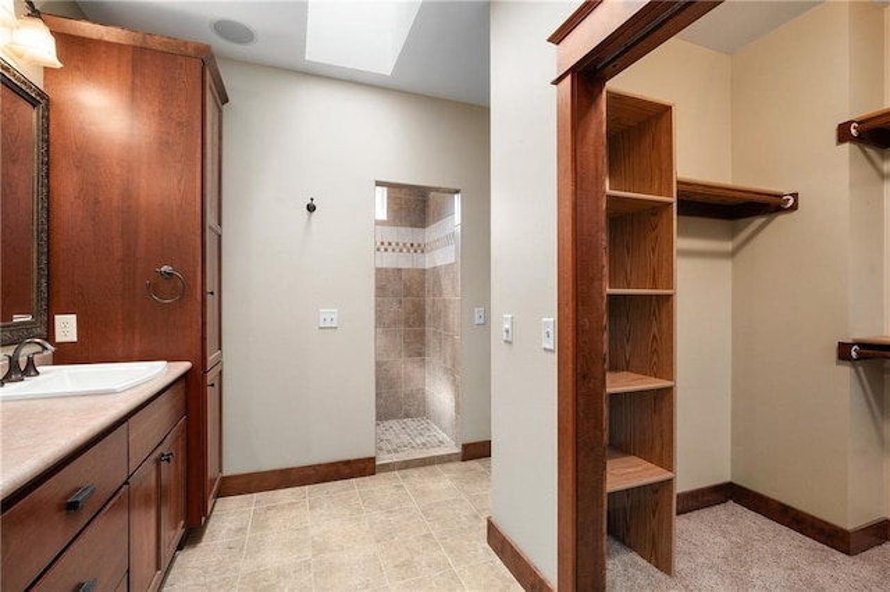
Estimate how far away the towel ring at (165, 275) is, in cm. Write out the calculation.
Endpoints: (145, 285), (186, 285)
Physical size ≈ 19.7 cm
Apparent size = 186 - 145 = 41 px
Focal length ≈ 400 px
Distance from the camera = focal length * physical size / apparent size = 400 * 19.7 / 41 = 192.2 cm
